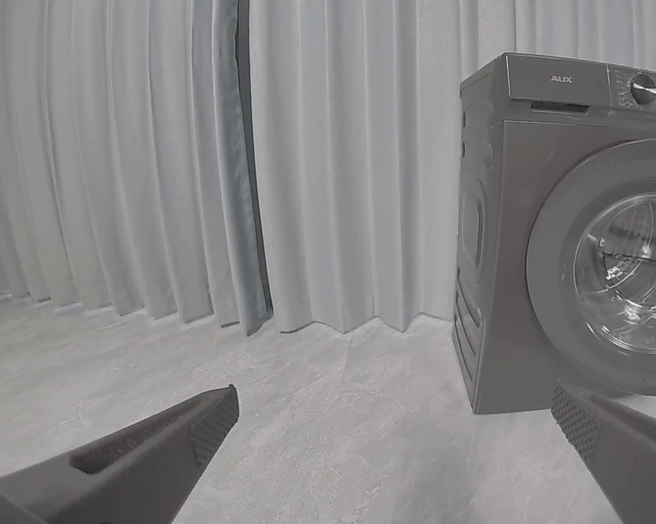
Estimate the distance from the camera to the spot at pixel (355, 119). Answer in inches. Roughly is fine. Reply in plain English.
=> 38 inches or so.
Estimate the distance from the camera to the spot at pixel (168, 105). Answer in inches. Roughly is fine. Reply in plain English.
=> 40 inches or so.
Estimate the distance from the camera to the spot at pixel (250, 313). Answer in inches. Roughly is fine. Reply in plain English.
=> 47 inches or so.
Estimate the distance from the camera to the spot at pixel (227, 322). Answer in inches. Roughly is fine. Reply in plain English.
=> 50 inches or so.
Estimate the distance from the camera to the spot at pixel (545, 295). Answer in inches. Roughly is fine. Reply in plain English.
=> 23 inches or so.
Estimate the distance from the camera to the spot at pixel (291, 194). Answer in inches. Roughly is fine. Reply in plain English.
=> 43 inches or so.
